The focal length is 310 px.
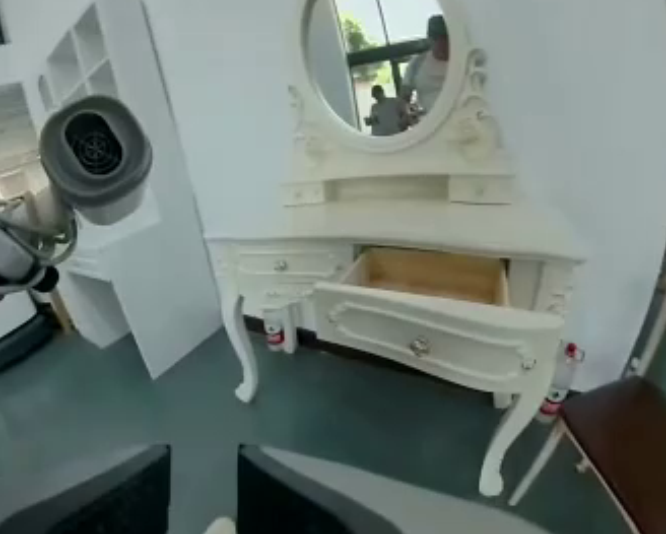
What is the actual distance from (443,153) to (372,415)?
953 mm

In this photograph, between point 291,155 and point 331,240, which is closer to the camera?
point 331,240

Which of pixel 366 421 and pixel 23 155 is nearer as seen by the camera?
pixel 366 421

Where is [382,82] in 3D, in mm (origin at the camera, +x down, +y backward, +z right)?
(-606, -1016, 197)

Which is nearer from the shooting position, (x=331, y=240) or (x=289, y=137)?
(x=331, y=240)

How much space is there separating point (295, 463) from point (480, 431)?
1283mm

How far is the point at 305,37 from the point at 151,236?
1055 mm

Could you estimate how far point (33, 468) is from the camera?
0.730 m

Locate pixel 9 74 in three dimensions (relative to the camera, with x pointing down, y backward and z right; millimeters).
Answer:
(-2152, -1683, -2904)

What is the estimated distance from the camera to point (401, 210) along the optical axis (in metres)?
0.916

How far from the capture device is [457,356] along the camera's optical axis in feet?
1.624

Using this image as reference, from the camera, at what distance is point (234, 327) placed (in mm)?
1070

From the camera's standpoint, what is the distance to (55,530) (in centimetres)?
3.2

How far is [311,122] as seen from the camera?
1.084 meters

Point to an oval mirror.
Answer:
(378,45)

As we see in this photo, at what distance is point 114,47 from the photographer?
3.337 feet

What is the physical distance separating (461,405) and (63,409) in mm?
1912

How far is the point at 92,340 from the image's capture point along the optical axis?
62.48 inches
